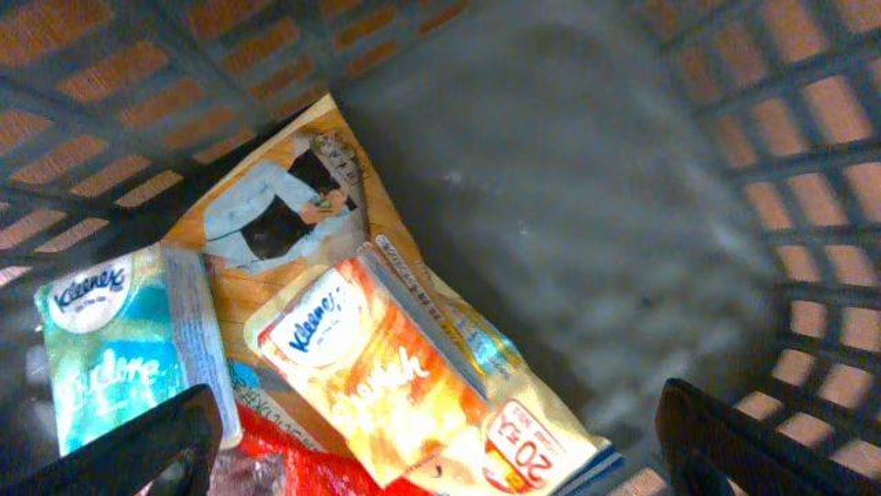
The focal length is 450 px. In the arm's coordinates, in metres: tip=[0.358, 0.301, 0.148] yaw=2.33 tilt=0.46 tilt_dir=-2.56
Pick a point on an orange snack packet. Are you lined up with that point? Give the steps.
Orange snack packet: at (413, 365)
Going straight down, the gripper lands at: (423, 344)
Error right in the image ≈ -0.003 m
Error up in the image ≈ -0.006 m
Image right, in the arm's axes = (cos(yaw), sin(yaw)) = (cos(2.33), sin(2.33)) = (-0.688, 0.725)
Image up, in the arm's axes = (-sin(yaw), cos(yaw)) = (-0.725, -0.688)
Move = error right × image right + error up × image up = -0.003 × (-0.688, 0.725) + (-0.006) × (-0.725, -0.688) = (0.006, 0.002) m
New position = tip + move = (0.358, 0.301) + (0.006, 0.002) = (0.364, 0.303) m
Length of the move = √(0.006² + 0.002²) = 0.006 m
Lined up (within 0.02 m)? 0.006 < 0.02, so yes
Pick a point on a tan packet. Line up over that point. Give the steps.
Tan packet: at (284, 193)
Going straight down, the gripper lands at: (423, 344)
Error right in the image ≈ -0.057 m
Error up in the image ≈ 0.055 m
Image right, in the arm's axes = (cos(yaw), sin(yaw)) = (cos(2.33), sin(2.33)) = (-0.688, 0.725)
Image up, in the arm's axes = (-sin(yaw), cos(yaw)) = (-0.725, -0.688)
Move = error right × image right + error up × image up = -0.057 × (-0.688, 0.725) + 0.055 × (-0.725, -0.688) = (-0.001, -0.079) m
New position = tip + move = (0.358, 0.301) + (-0.001, -0.079) = (0.357, 0.222) m
Length of the move = √((-0.001)² + (-0.079)²) = 0.079 m
Already lined up (within 0.02 m)? 0.079 ≥ 0.02, so no
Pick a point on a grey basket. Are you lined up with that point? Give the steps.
Grey basket: at (804, 164)
Going straight down, the gripper lands at: (423, 344)
Error right in the image ≈ 0.160 m
Error up in the image ≈ 0.071 m
Image right, in the arm's axes = (cos(yaw), sin(yaw)) = (cos(2.33), sin(2.33)) = (-0.688, 0.725)
Image up, in the arm's axes = (-sin(yaw), cos(yaw)) = (-0.725, -0.688)
Move = error right × image right + error up × image up = 0.160 × (-0.688, 0.725) + 0.071 × (-0.725, -0.688) = (-0.162, 0.067) m
New position = tip + move = (0.358, 0.301) + (-0.162, 0.067) = (0.196, 0.368) m
Length of the move = √((-0.162)² + 0.067²) = 0.175 m
Lined up (within 0.02 m)? 0.175 ≥ 0.02, so no
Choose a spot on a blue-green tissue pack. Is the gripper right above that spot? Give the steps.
Blue-green tissue pack: at (117, 343)
Going straight down, the gripper lands at: (423, 344)
Error right in the image ≈ -0.101 m
Error up in the image ≈ 0.001 m
Image right, in the arm's axes = (cos(yaw), sin(yaw)) = (cos(2.33), sin(2.33)) = (-0.688, 0.725)
Image up, in the arm's axes = (-sin(yaw), cos(yaw)) = (-0.725, -0.688)
Move = error right × image right + error up × image up = -0.101 × (-0.688, 0.725) + 0.001 × (-0.725, -0.688) = (0.069, -0.074) m
New position = tip + move = (0.358, 0.301) + (0.069, -0.074) = (0.427, 0.227) m
Length of the move = √(0.069² + (-0.074)²) = 0.101 m
Lined up (within 0.02 m)? 0.101 ≥ 0.02, so no
